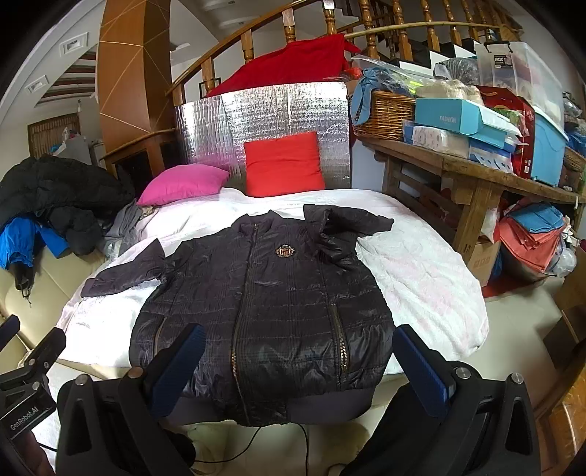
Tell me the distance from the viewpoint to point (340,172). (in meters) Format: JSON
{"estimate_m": 1.273}
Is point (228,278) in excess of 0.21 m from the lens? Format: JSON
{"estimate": true}
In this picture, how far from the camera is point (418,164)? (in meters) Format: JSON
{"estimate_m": 0.641}
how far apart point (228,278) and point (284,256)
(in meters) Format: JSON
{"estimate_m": 0.146}
